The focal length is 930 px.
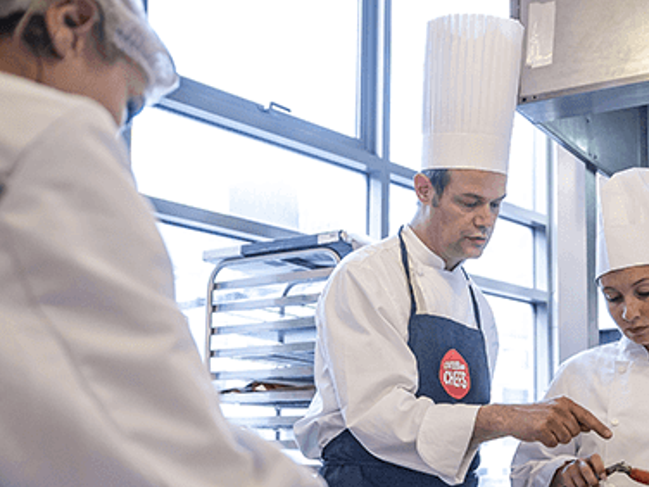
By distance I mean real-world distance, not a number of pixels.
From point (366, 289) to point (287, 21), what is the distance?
275 centimetres

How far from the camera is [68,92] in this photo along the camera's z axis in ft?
2.91

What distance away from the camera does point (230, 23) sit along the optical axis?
13.9ft

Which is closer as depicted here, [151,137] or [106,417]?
[106,417]

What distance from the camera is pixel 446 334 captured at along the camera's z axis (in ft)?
7.16

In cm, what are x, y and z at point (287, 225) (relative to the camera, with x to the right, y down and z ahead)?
(-16, -8, 436)

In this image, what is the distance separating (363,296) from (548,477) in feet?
1.94

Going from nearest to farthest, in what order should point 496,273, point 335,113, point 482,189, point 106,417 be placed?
point 106,417
point 482,189
point 335,113
point 496,273

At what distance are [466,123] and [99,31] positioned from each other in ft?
4.99

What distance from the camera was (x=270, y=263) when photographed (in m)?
3.63

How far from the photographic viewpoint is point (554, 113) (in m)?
2.20

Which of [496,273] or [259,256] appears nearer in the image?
[259,256]

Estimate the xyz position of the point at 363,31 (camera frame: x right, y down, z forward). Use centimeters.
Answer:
(21, -109, 492)

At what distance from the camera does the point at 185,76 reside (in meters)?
3.90

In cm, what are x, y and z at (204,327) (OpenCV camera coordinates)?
(-46, 33, 375)

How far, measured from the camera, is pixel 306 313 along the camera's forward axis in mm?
3763

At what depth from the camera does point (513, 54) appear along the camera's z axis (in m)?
2.24

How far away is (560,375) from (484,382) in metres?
0.23

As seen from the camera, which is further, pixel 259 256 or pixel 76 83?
pixel 259 256

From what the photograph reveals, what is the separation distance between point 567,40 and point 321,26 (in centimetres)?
279

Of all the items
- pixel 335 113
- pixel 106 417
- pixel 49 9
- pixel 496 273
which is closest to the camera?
pixel 106 417

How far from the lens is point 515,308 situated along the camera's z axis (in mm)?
5981

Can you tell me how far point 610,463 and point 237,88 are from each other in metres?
2.61
